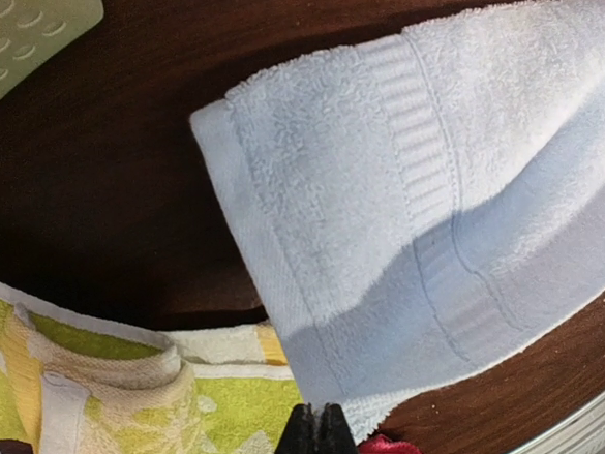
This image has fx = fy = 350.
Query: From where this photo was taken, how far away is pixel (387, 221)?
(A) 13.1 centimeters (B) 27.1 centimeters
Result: A
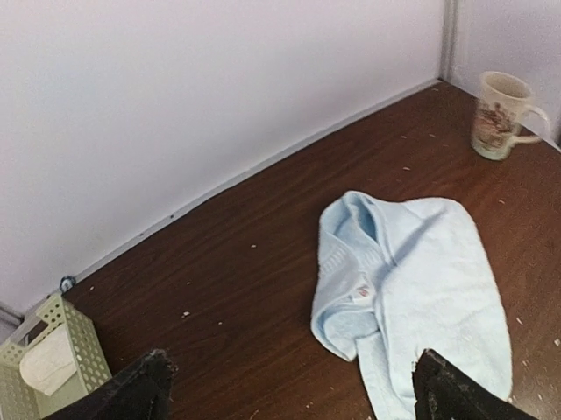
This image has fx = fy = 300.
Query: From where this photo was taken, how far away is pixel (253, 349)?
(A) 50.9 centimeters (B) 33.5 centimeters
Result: B
